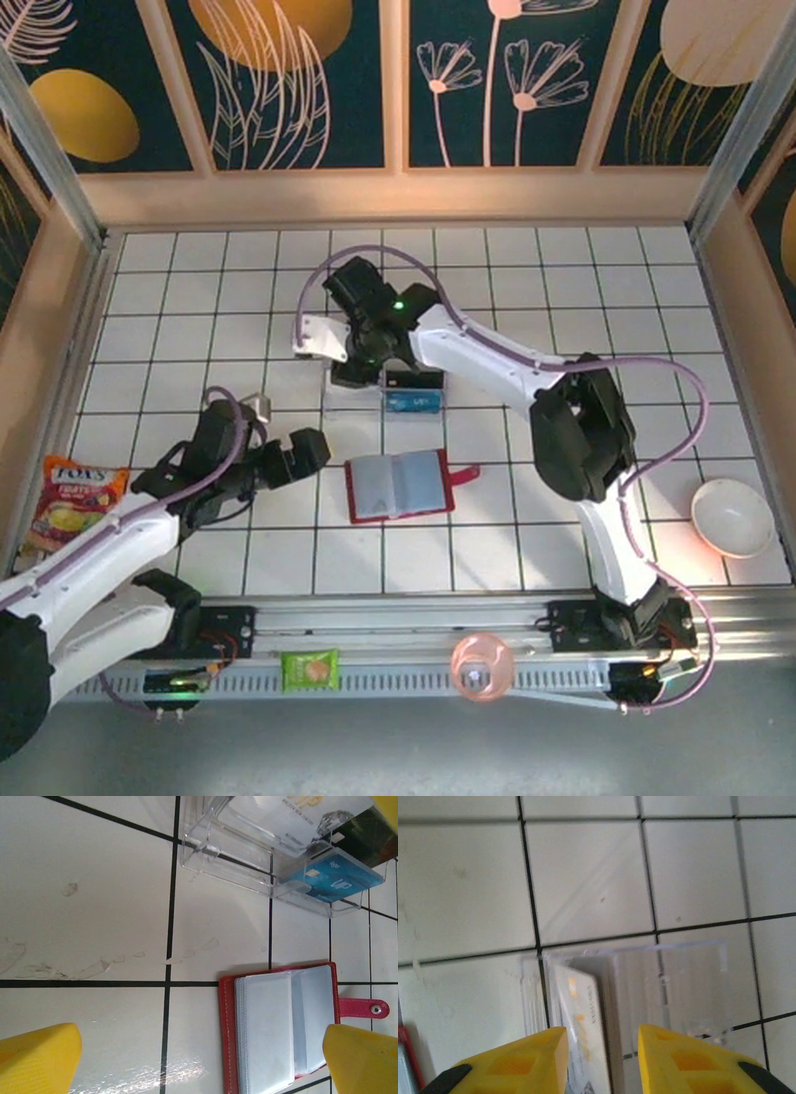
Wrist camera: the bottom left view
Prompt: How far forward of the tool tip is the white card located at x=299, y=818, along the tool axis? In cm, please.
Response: 12.0 cm

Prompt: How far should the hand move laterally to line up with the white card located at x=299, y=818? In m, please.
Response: 0.067 m to the right

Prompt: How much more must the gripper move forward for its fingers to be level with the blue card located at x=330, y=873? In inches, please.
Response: 5.9 in

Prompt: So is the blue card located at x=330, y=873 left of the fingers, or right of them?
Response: right

